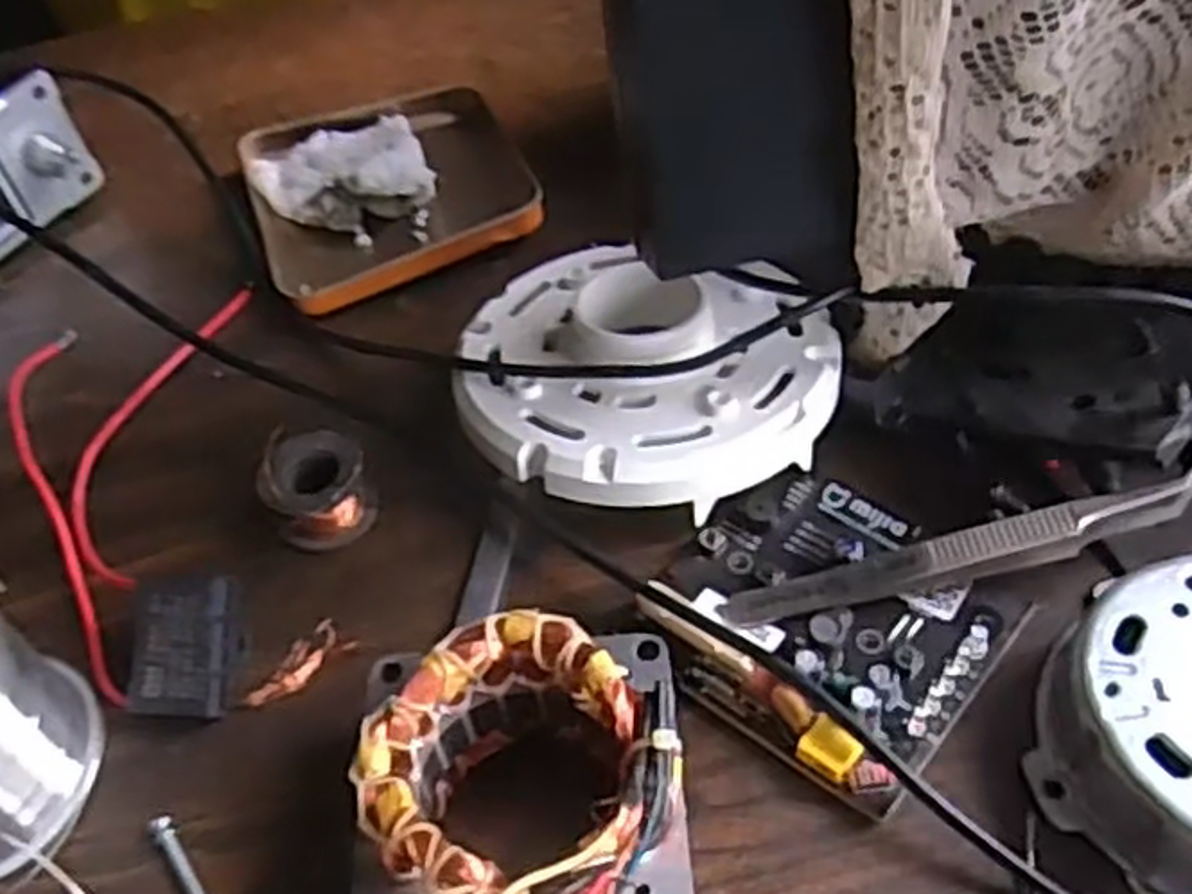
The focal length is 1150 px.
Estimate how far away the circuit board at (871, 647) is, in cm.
29.8
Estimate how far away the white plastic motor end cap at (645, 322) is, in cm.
34.4
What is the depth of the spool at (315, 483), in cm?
33.4
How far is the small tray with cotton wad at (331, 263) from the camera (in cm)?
42.7
